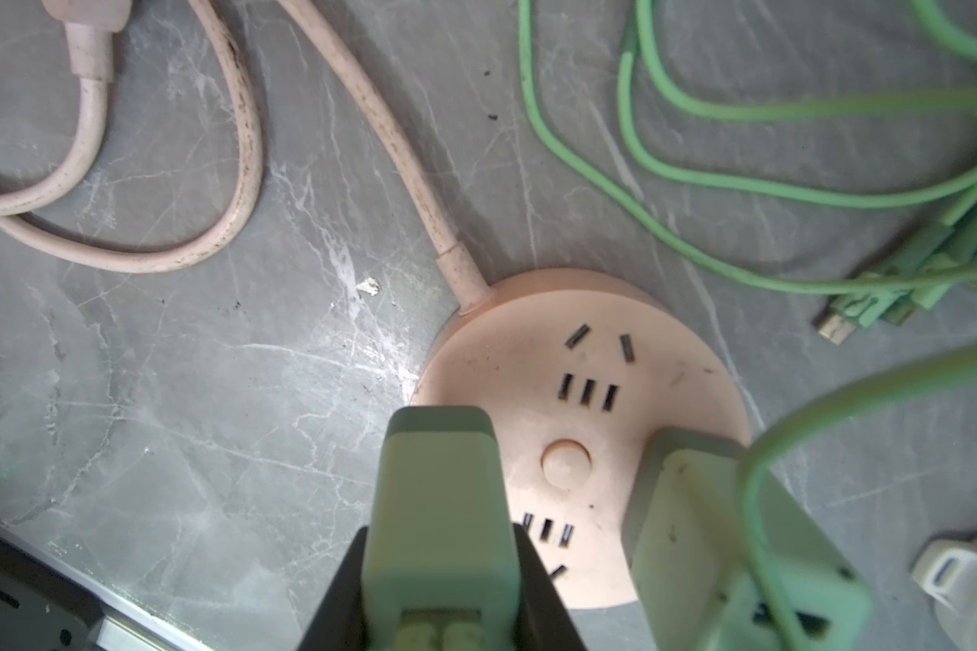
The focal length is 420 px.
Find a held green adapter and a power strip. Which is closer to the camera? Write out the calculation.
Held green adapter: pixel (438, 482), depth ~ 8.2 cm
Power strip: pixel (589, 360), depth ~ 11.7 cm
Depths: 8.2 < 11.7
Closer to the camera: held green adapter
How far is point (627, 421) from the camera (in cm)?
11.9
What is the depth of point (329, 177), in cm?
14.4
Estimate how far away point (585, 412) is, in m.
0.12
